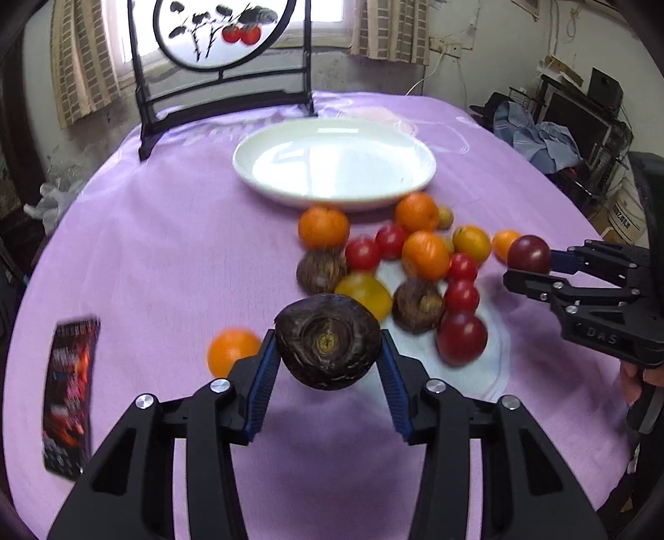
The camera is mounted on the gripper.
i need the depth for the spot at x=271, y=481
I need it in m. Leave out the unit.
0.114

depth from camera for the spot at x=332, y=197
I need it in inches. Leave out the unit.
8.6

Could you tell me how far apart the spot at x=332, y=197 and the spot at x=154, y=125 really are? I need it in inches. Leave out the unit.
18.5

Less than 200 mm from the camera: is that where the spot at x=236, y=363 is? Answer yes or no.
yes

